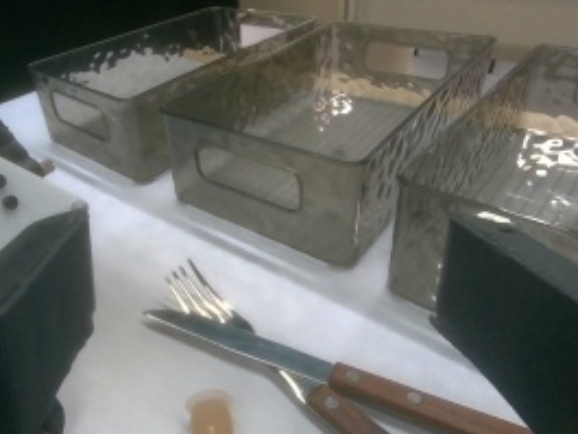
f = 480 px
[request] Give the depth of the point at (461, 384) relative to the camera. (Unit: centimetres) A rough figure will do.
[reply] 24
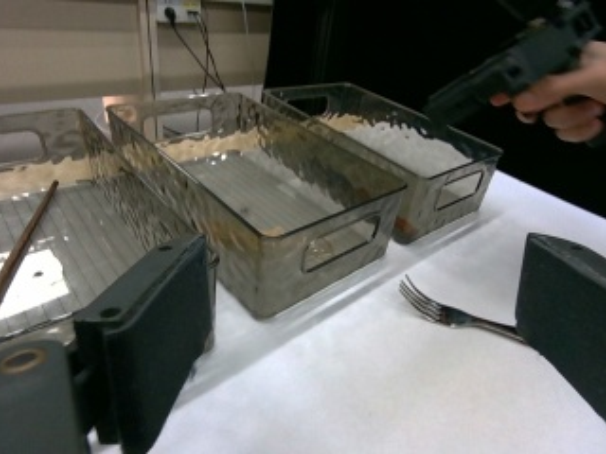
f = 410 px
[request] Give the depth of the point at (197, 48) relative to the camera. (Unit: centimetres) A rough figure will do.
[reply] 164
